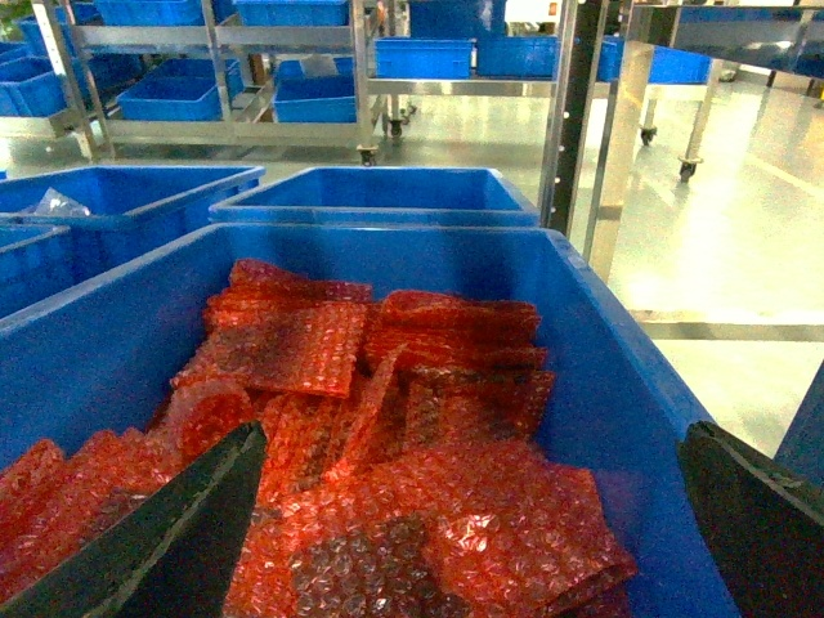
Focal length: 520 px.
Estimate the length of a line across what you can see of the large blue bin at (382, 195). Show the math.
Actual size ≈ 35.1 cm
Endpoints: (240, 194), (524, 197)
Size in the image = √((524 − 240)² + (197 − 194)²) = 284 px
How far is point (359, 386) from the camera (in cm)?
38.3
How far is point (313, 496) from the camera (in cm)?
26.6
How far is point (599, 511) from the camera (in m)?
0.25
